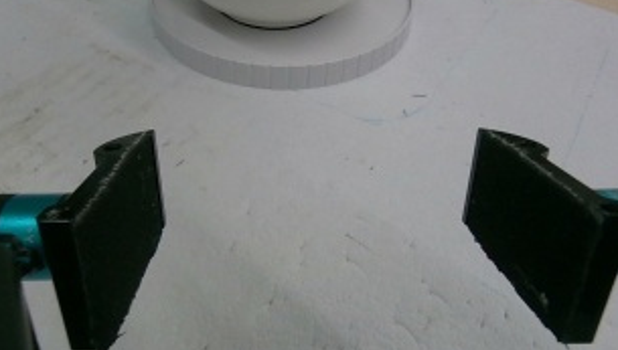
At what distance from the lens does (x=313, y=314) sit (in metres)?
0.159

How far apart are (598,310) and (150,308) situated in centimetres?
13.4

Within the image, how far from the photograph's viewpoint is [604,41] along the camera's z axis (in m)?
0.294

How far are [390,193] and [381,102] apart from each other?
0.062 m

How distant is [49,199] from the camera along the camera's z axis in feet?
0.272

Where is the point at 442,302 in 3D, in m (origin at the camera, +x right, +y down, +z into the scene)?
(0.049, 0.048, 0.166)

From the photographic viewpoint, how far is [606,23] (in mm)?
309

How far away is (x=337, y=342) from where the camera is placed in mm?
153

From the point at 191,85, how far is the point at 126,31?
0.069m

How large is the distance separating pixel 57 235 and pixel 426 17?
0.928 feet

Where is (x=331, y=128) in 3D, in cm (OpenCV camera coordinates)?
(1.1, -2.3, 22.2)

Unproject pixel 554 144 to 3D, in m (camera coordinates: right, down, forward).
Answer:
(0.122, -0.015, 0.228)

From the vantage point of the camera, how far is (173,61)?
0.248 metres

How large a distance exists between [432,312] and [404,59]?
15.8 cm

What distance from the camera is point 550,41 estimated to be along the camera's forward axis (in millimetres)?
290

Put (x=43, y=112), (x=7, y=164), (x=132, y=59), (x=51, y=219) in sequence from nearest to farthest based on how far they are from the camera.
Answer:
(x=51, y=219), (x=7, y=164), (x=43, y=112), (x=132, y=59)

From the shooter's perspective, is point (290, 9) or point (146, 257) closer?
point (146, 257)

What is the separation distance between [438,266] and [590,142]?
0.387ft

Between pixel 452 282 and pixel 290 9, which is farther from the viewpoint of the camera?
pixel 290 9

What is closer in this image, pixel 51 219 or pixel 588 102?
pixel 51 219

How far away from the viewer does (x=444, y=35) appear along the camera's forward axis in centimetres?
28.6

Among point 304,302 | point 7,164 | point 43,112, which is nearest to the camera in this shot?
point 304,302

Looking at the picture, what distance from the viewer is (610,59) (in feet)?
0.922
